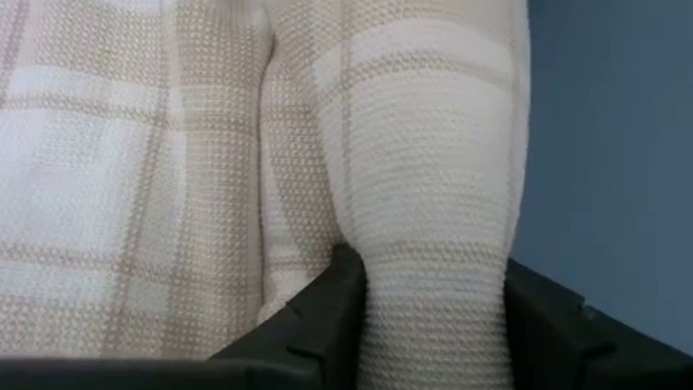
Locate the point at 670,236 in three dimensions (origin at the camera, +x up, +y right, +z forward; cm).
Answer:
(-1.5, 11.5, 14.4)

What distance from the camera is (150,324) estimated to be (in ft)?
0.331

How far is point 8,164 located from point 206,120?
1.74 inches

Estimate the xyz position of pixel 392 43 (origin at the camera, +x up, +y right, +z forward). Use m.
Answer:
(0.031, 0.010, 0.089)

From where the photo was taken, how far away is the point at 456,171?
8.3 cm

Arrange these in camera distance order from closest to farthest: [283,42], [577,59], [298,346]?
[298,346]
[283,42]
[577,59]

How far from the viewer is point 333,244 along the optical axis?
102mm

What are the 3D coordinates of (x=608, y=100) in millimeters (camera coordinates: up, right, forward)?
(36, 98, 155)

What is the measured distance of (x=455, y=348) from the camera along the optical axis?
0.257 ft

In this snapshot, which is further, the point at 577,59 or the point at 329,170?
the point at 577,59

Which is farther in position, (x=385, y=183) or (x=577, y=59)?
(x=577, y=59)

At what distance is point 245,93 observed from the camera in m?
0.113

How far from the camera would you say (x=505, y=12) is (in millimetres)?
95

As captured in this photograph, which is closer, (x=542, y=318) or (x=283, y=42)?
(x=542, y=318)

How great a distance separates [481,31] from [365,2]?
25 mm

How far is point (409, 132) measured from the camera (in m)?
0.085

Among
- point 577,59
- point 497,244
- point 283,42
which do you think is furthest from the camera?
point 577,59

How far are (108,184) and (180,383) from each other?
0.084 meters

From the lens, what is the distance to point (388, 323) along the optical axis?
0.272 ft

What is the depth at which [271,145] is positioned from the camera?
0.353 feet

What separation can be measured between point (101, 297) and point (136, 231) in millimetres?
16

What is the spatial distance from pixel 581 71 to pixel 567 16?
23 millimetres

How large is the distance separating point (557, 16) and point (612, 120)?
0.147ft
